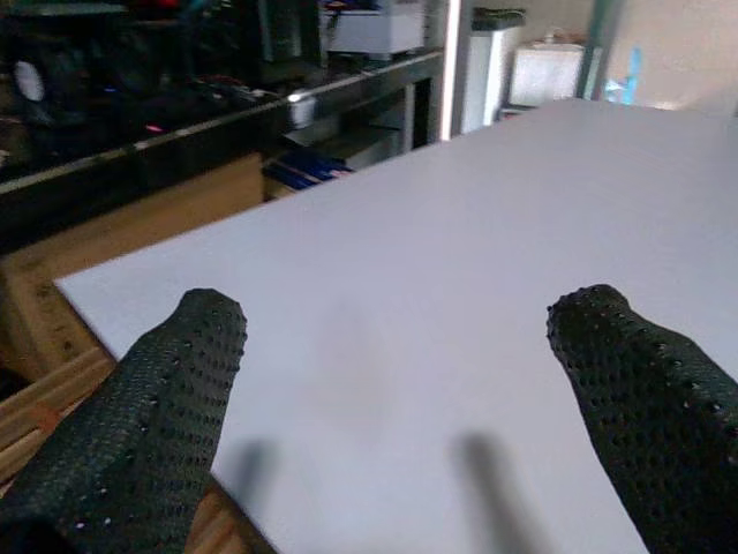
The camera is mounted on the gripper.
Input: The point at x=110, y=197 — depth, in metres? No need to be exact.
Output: 0.58 m
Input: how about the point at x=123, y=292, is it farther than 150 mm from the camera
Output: yep
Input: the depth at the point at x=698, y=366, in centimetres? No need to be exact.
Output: 7 cm
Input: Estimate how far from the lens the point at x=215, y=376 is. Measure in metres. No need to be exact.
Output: 0.08 m
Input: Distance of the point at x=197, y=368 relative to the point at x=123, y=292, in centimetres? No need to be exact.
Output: 21 cm
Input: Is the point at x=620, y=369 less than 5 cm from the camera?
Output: nope
